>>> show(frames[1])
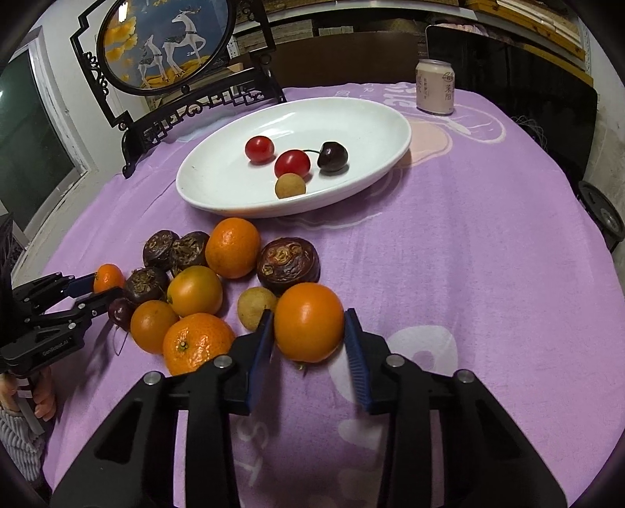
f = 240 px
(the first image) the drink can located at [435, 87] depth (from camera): 26 cm
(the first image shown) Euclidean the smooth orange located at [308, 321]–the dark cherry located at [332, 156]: 15 cm
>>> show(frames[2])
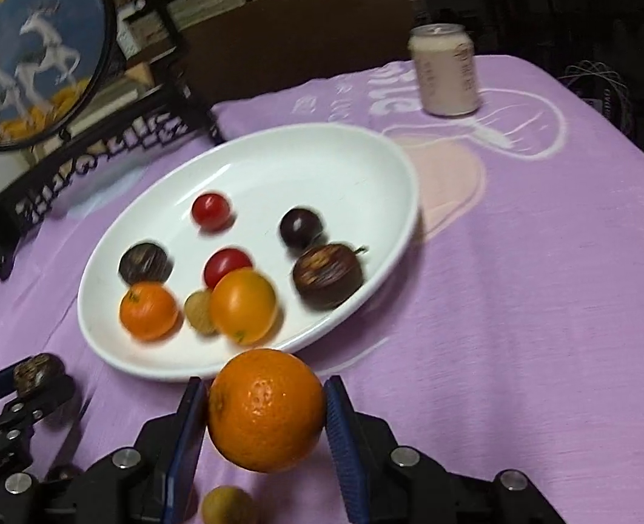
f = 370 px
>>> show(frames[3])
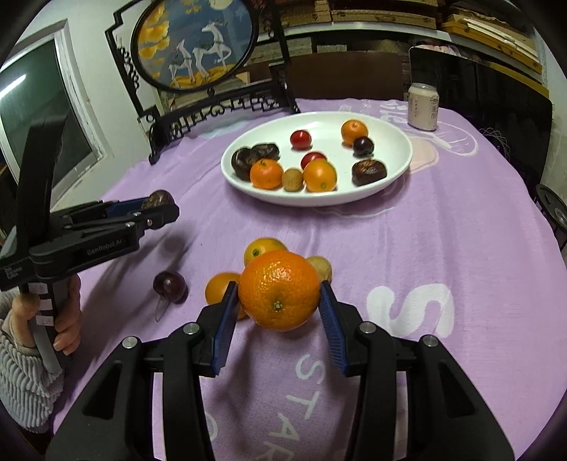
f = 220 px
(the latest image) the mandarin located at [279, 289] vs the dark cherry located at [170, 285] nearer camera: the mandarin
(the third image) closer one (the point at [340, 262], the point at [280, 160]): the point at [340, 262]
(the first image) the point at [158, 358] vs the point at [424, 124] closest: the point at [158, 358]
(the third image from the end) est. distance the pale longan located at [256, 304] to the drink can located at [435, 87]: 38 cm
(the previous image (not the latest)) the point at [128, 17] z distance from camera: 91 cm
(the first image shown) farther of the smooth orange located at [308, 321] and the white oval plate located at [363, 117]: the white oval plate
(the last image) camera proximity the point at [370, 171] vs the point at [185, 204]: the point at [370, 171]
